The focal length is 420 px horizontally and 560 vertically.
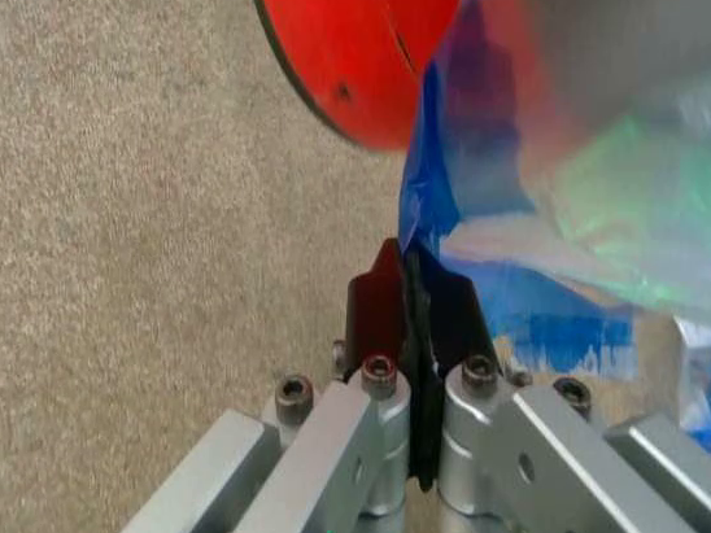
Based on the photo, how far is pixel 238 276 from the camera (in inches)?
14.43

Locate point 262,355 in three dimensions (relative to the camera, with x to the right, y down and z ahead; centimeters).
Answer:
(-7.9, 5.8, 36.2)

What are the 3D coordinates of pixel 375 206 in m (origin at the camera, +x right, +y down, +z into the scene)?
(0.021, -0.045, 0.428)

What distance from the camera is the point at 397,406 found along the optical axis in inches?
3.39

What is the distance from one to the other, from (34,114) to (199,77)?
4.96 inches

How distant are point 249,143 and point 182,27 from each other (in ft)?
0.32

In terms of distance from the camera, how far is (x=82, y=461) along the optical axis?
30.3 cm

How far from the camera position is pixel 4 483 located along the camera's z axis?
0.28 metres

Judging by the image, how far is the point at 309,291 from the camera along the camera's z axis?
38.8cm

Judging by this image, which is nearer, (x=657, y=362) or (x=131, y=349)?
(x=131, y=349)

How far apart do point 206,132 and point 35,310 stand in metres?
0.17

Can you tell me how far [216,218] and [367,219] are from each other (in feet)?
0.47

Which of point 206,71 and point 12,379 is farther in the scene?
point 206,71

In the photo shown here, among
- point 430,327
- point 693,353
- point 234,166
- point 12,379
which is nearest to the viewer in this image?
point 430,327

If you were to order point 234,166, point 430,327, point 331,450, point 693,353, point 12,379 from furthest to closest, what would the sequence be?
1. point 693,353
2. point 234,166
3. point 12,379
4. point 430,327
5. point 331,450

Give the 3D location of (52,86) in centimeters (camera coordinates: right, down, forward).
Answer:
(-23.8, -10.6, 33.3)

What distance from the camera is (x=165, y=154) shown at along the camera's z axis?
1.180 feet

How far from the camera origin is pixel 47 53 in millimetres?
335

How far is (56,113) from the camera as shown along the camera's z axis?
33.1 centimetres

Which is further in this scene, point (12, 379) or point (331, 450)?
point (12, 379)

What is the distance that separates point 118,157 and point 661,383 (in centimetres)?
62.8

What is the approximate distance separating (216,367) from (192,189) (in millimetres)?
116

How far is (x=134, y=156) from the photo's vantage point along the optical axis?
35.0 centimetres
